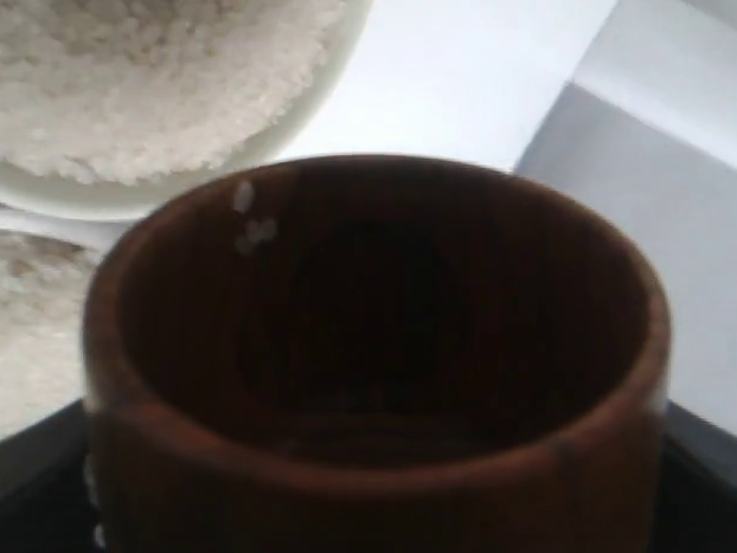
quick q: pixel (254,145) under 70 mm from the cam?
No.

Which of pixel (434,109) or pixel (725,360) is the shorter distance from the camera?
Pixel (434,109).

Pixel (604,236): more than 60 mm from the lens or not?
Yes.

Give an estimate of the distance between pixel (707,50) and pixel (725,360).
210 mm.

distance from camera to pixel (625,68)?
399 mm.

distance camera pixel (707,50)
373 mm.

